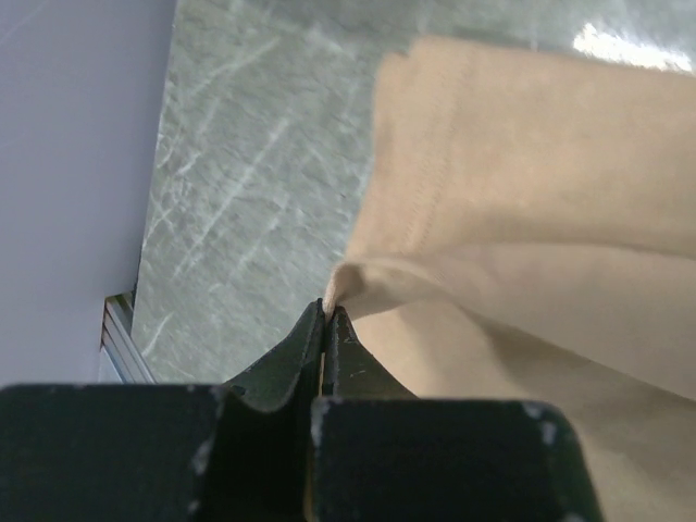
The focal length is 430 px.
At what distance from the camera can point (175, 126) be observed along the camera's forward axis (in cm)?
30.2

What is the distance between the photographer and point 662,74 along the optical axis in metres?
0.112

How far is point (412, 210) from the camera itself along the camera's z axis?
0.553 ft

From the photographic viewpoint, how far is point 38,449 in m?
0.031

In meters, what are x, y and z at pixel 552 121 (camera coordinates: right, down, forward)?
(0.063, -0.044, 0.129)

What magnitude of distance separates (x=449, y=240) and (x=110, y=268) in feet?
1.333

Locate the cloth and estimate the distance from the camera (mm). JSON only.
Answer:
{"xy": [522, 218], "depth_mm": 139}

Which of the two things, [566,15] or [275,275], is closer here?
[566,15]

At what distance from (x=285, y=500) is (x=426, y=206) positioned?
122 millimetres

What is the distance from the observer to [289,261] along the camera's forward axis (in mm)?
241

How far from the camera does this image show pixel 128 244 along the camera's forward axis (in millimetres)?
440

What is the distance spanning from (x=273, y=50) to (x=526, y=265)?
167mm

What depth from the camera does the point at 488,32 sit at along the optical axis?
5.67 inches

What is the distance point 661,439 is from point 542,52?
0.123m

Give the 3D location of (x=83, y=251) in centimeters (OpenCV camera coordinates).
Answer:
(-25.7, -1.2, 41.1)

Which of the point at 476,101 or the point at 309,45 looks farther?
the point at 309,45

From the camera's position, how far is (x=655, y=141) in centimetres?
11.2

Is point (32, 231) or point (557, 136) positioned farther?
point (32, 231)
